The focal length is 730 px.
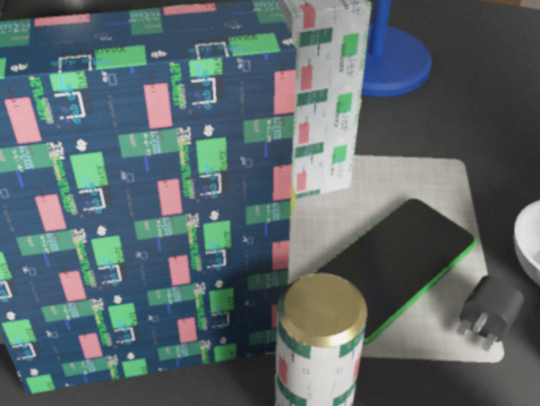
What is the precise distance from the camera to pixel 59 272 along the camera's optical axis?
17.73 inches

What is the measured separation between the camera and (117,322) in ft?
1.629

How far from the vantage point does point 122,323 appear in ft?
1.636

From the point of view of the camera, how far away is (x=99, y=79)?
35.7 centimetres

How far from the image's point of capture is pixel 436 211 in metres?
0.654

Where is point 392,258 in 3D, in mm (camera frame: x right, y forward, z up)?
(104, 616, -47)

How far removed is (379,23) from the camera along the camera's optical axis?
2.552ft

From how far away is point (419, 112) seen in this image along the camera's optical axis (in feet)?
2.520

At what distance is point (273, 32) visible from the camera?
377 millimetres

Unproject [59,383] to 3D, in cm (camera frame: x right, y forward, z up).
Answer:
(-15.2, 53.4, -13.0)

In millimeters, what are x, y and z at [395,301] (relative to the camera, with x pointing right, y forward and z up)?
(101, 584, -79)

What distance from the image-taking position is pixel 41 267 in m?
0.444
